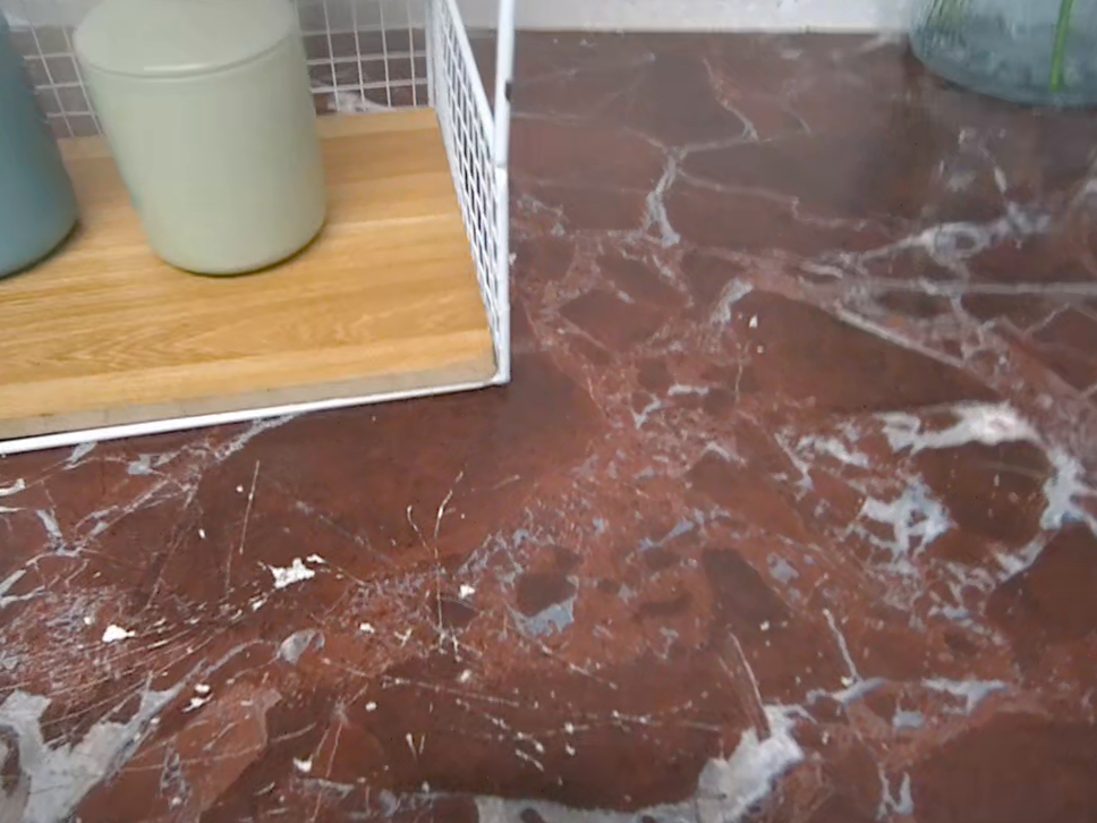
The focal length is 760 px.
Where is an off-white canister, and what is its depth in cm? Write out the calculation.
Location: (193, 42)
Edge pixels: (110, 147), (308, 85)
Apparent size = √((308 − 110)² + (147 − 85)²) = 207 px
Physical size ≈ 7.1 cm
Depth = focal length × physical size ÷ apparent size = 760 × 7.1 ÷ 207 = 26.1 cm
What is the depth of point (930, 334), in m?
0.29
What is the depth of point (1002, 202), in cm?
35.6
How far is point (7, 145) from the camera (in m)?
0.28
